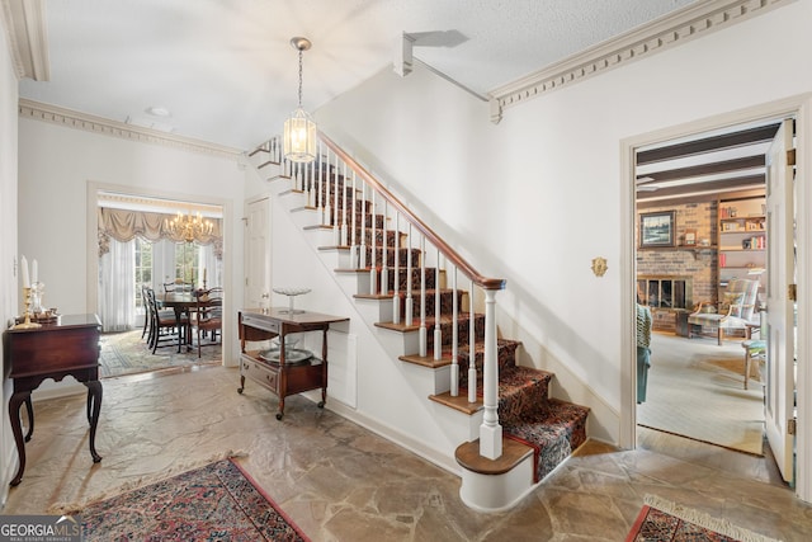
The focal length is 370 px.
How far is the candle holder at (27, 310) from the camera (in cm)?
234.4
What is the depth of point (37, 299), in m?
2.58
